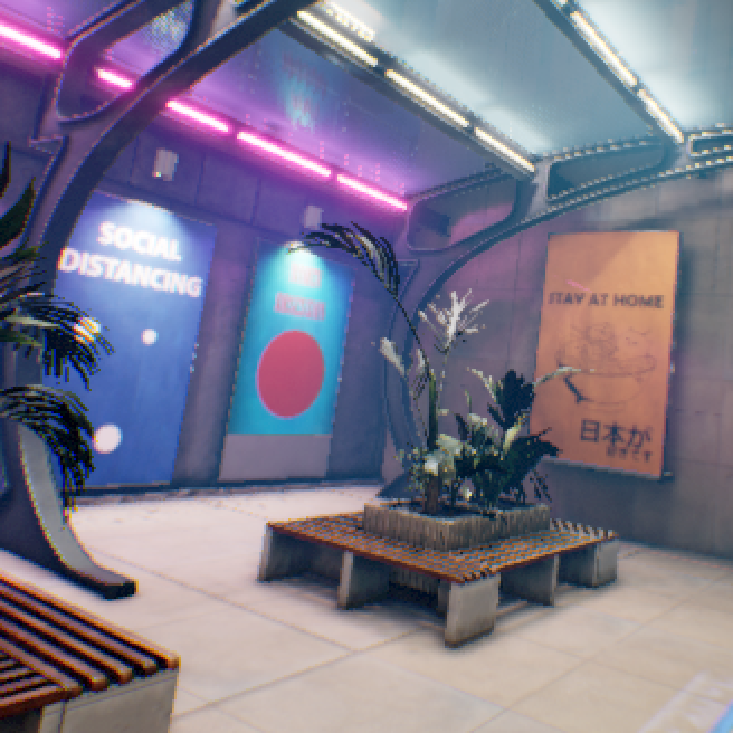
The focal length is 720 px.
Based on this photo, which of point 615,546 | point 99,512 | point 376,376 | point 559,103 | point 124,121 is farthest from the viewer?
point 376,376

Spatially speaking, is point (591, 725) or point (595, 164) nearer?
point (591, 725)

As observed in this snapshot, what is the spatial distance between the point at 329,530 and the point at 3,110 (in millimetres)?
7164

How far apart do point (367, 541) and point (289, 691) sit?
7.69ft

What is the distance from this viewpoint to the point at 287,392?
47.3 feet

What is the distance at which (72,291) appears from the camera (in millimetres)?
11168

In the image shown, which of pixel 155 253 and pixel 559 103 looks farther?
pixel 559 103

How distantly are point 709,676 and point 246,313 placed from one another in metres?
9.55

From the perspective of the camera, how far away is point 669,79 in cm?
1299

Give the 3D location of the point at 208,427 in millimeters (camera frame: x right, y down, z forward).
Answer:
(-2613, 952, 13375)

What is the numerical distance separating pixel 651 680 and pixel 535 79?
12.8 metres

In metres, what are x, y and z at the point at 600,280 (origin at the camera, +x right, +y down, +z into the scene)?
(4.40, -1.64, 12.81)

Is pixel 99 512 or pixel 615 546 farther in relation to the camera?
pixel 99 512

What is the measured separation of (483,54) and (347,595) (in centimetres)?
1316

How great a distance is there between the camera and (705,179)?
488 inches

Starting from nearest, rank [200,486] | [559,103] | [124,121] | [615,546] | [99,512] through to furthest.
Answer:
1. [124,121]
2. [615,546]
3. [99,512]
4. [200,486]
5. [559,103]

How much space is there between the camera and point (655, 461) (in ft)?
39.0

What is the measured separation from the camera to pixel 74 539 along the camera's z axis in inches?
335

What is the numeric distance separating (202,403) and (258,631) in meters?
6.70

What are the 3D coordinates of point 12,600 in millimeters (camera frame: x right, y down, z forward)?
(-2289, 1494, 5535)

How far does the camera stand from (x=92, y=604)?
24.4ft

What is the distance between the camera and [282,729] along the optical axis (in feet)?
17.1

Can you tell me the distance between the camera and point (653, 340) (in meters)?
12.0
